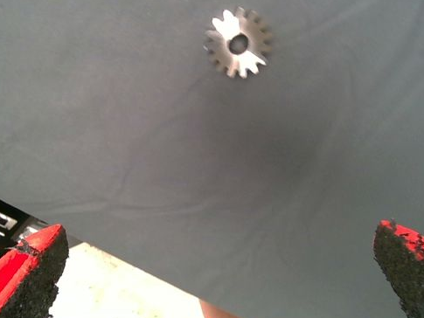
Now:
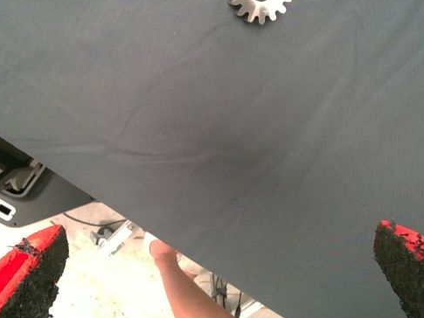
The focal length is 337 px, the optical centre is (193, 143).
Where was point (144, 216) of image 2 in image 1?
[154, 265]
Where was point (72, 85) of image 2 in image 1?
[66, 150]
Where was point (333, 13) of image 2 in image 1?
[322, 51]
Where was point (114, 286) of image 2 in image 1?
[153, 300]
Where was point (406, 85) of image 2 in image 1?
[415, 113]
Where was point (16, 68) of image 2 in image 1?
[11, 140]
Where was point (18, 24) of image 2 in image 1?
[7, 100]
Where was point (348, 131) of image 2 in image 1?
[355, 166]
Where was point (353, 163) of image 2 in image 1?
[366, 198]
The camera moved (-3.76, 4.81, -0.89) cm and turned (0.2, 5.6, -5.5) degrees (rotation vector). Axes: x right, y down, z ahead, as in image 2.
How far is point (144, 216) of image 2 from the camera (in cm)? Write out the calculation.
Same point in image 1: (154, 265)
Lens distortion: small
Corrected for the turn = (154, 265) rotated by (-0.2, -5.6, 5.5) degrees = (108, 263)
Disparity in y = 263 - 216 = 47 px
Pixels from centre = 263 - 143 = 120 px
Depth = (focal length * move down - pixels from centre * move ahead) / disparity = (337 * 4.81 - 120 * (-0.89)) / 47 = (1620.97 - (-106.8)) / 47 = 1727.77 / 47 = 36.8 cm
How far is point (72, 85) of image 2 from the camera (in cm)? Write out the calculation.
Same point in image 1: (66, 150)
Lens distortion: small
Corrected for the turn = (66, 150) rotated by (-0.2, -5.6, 5.5) degrees = (27, 137)
Disparity in y = 137 - 85 = 52 px
Pixels from centre = 137 - 143 = -6 px
Depth = (focal length * move down - pixels from centre * move ahead) / disparity = (337 * 4.81 - (-6) * (-0.89)) / 52 = (1620.97 - 5.34) / 52 = 1615.63 / 52 = 31.1 cm
